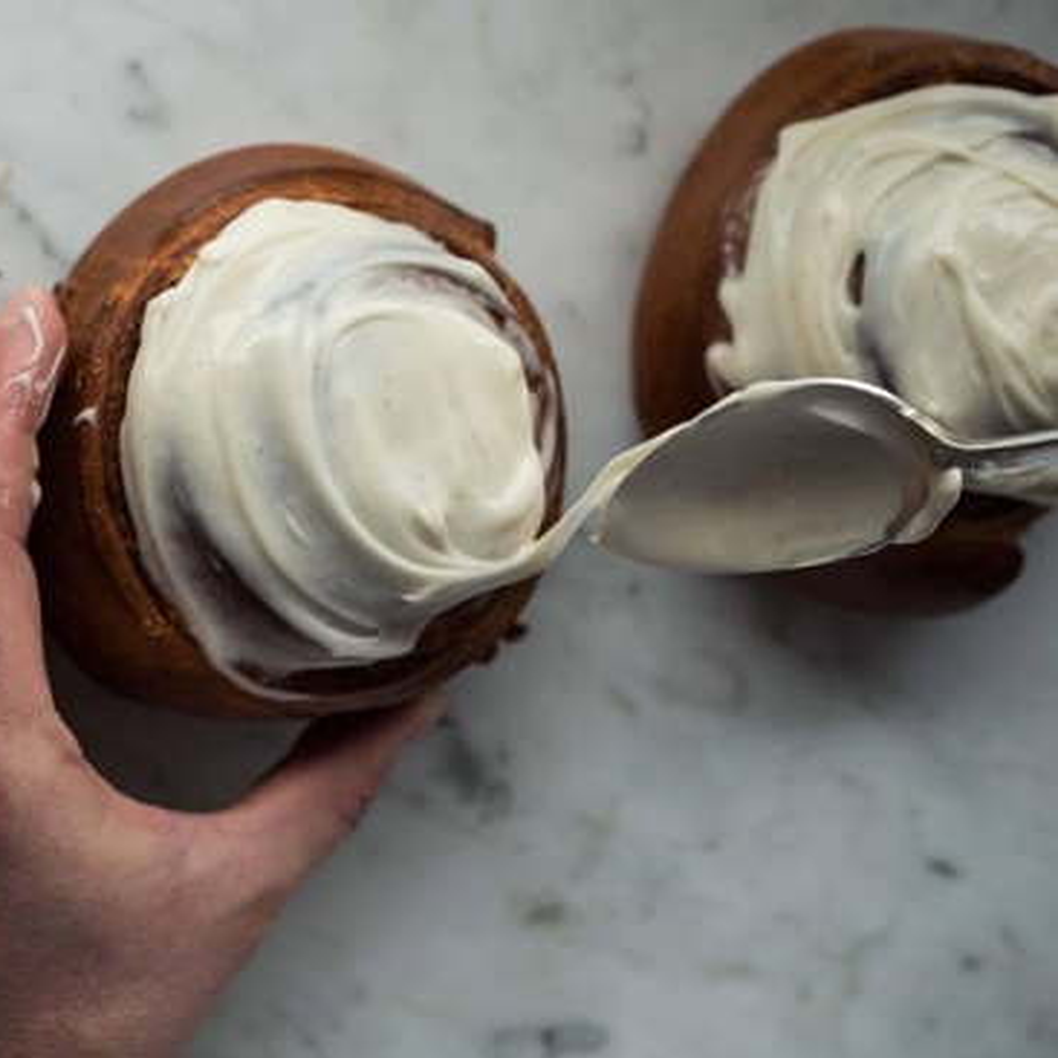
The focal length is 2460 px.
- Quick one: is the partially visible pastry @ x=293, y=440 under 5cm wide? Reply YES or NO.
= NO
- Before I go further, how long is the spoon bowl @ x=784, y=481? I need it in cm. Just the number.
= 7
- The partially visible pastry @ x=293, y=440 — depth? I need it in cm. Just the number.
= 41
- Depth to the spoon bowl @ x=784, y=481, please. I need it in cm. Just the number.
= 43
